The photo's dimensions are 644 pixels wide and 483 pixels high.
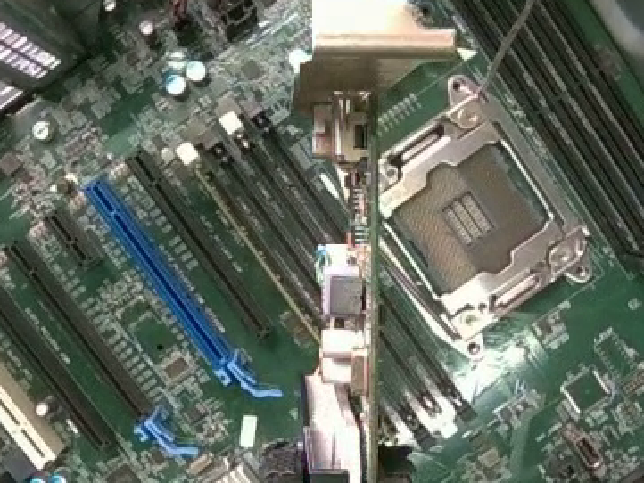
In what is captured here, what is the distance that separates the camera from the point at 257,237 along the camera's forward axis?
0.286 metres

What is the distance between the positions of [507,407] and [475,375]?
0.80 inches

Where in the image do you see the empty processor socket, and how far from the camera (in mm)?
[475,214], 293 mm

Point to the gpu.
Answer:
[336, 419]

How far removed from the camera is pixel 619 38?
0.295 metres

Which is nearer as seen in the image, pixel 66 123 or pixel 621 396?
pixel 66 123

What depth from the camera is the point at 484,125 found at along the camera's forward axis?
11.41 inches

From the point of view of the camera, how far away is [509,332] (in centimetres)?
29.9

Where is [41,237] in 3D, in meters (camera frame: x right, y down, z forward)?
(-0.115, -0.001, 0.284)

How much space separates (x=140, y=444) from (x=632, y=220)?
8.93 inches

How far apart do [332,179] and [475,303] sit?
0.079 metres

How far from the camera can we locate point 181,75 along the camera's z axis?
0.281 m

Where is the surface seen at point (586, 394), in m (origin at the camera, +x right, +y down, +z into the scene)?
(0.114, 0.066, 0.304)

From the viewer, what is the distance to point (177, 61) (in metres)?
0.283

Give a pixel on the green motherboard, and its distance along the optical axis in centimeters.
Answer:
(84, 294), 28.6 centimeters

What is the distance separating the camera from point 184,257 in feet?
0.941

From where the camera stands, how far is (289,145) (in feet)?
0.944

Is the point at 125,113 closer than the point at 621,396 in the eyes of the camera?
Yes

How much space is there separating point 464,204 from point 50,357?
183mm
